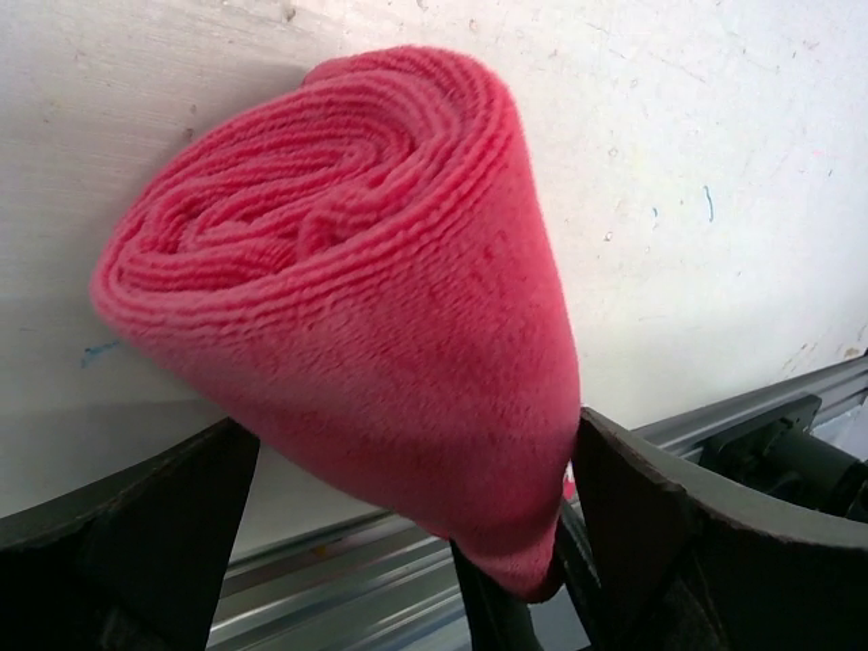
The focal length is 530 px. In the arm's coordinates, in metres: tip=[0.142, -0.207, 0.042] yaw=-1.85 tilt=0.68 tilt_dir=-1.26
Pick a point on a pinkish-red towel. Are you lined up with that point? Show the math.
Pinkish-red towel: pixel (335, 265)
Where the gripper would land if lowered straight down: (413, 417)
Offset right in the image ≈ -0.035 m
Offset up in the image ≈ 0.065 m
Image right, in the arm's axes = (cos(yaw), sin(yaw)) = (cos(-1.85), sin(-1.85)) = (-0.276, -0.961)
Image up, in the arm's axes = (-sin(yaw), cos(yaw)) = (0.961, -0.276)
Move = offset right · image right + offset up · image up = -0.035 · (-0.276, -0.961) + 0.065 · (0.961, -0.276) = (0.072, 0.016) m
New position = tip + move = (0.142, -0.207) + (0.072, 0.016) = (0.214, -0.191) m
Length of the move = √(0.072² + 0.016²) = 0.074 m
Lined up (within 0.02 m)? 0.074 ≥ 0.02, so no
